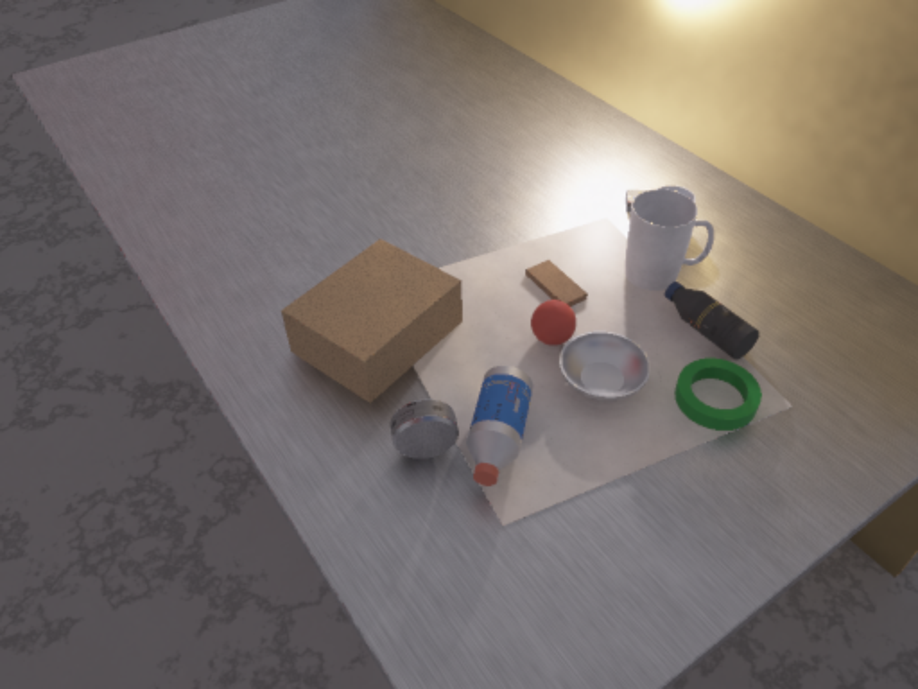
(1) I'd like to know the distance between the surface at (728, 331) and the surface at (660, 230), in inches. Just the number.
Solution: 6.9
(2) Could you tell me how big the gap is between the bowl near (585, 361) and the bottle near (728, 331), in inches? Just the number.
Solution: 4.2
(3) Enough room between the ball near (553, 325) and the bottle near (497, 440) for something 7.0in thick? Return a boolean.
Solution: false
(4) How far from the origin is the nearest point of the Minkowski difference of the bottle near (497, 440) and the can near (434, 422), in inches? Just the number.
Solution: 0.4
